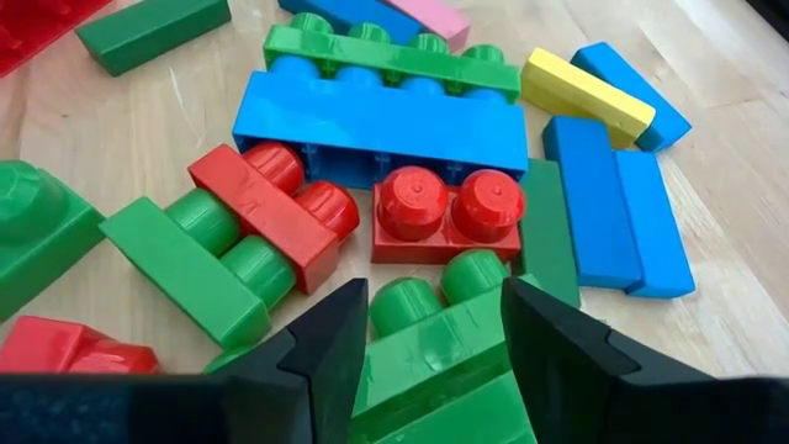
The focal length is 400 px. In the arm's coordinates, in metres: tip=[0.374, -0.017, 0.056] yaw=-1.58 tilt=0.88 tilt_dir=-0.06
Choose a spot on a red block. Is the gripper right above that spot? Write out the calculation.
Red block: at (437, 220)
Where the gripper would land: (424, 327)
Offset right in the picture ≈ 0.006 m
Offset up in the picture ≈ 0.041 m
Picture right, in the arm's axes = (cos(yaw), sin(yaw)) = (cos(-1.58), sin(-1.58)) = (-0.009, -1.000)
Picture up, in the arm's axes = (-sin(yaw), cos(yaw)) = (1.000, -0.009)
Move = offset right × picture right + offset up × picture up = 0.006 × (-0.009, -1.000) + 0.041 × (1.000, -0.009) = (0.041, -0.006) m
Target = tip + move = (0.374, -0.017) + (0.041, -0.006) = (0.415, -0.023) m
Length of the move = √(0.041² + (-0.006)²) = 0.041 m
Lined up (within 0.02 m)? 0.041 ≥ 0.02, so no
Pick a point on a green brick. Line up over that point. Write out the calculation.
Green brick: at (477, 69)
Where the gripper would land: (424, 327)
Offset right in the picture ≈ 0.031 m
Offset up in the picture ≈ 0.127 m
Picture right, in the arm's axes = (cos(yaw), sin(yaw)) = (cos(-1.58), sin(-1.58)) = (-0.009, -1.000)
Picture up, in the arm's axes = (-sin(yaw), cos(yaw)) = (1.000, -0.009)
Move = offset right × picture right + offset up × picture up = 0.031 × (-0.009, -1.000) + 0.127 × (1.000, -0.009) = (0.127, -0.032) m
Target = tip + move = (0.374, -0.017) + (0.127, -0.032) = (0.501, -0.049) m
Length of the move = √(0.127² + (-0.032)²) = 0.131 m
Lined up to begin with (within 0.02 m)? 0.131 ≥ 0.02, so no
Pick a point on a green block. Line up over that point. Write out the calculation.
Green block: at (149, 28)
Where the gripper would land: (424, 327)
Offset right in the picture ≈ -0.139 m
Offset up in the picture ≈ 0.154 m
Picture right, in the arm's axes = (cos(yaw), sin(yaw)) = (cos(-1.58), sin(-1.58)) = (-0.009, -1.000)
Picture up, in the arm's axes = (-sin(yaw), cos(yaw)) = (1.000, -0.009)
Move = offset right × picture right + offset up × picture up = -0.139 × (-0.009, -1.000) + 0.154 × (1.000, -0.009) = (0.155, 0.138) m
Target = tip + move = (0.374, -0.017) + (0.155, 0.138) = (0.529, 0.121) m
Length of the move = √(0.155² + 0.138²) = 0.208 m
Lined up to begin with (within 0.02 m)? 0.208 ≥ 0.02, so no
